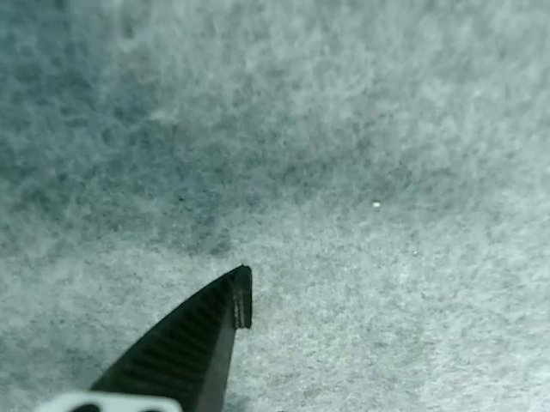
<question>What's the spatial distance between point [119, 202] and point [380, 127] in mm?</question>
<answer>About 80 millimeters.</answer>
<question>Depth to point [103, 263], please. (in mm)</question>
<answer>About 130 millimeters.</answer>
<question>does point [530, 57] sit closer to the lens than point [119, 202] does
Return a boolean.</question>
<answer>True</answer>
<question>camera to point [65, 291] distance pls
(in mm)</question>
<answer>About 136 millimeters.</answer>
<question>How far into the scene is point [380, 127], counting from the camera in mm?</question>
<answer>About 107 millimeters.</answer>
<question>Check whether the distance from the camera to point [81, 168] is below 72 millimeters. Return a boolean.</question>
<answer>False</answer>
